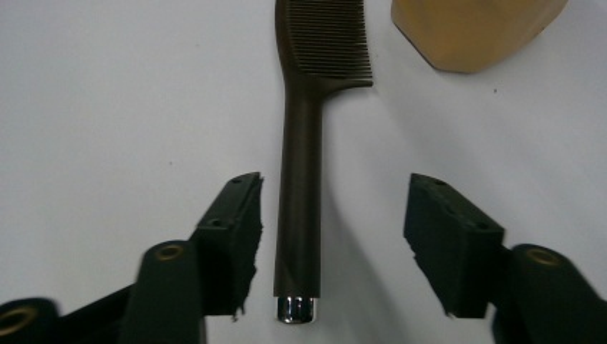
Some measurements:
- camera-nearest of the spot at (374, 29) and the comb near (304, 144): The comb near (304, 144).
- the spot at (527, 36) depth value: 0.147m.
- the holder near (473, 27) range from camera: 0.135m.
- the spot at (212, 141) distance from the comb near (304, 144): 0.053m.
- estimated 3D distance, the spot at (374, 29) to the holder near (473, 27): 0.058m.
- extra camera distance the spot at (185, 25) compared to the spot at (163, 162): 0.026m.
